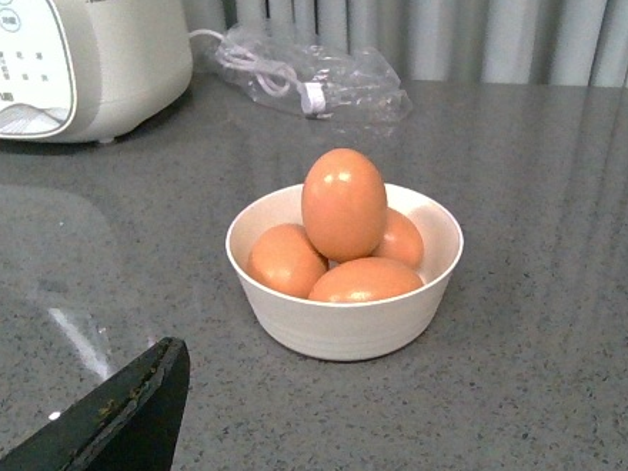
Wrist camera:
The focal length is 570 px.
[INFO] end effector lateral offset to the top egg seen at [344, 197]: 0.7 inches left
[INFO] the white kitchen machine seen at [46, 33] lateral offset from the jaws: 9.5 inches left
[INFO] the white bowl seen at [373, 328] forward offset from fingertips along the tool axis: 4.7 inches
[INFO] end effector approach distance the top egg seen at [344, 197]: 6.4 inches
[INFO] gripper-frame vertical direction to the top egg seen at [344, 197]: down
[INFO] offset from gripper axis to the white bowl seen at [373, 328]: 0.2 inches left, then 3.7 inches down
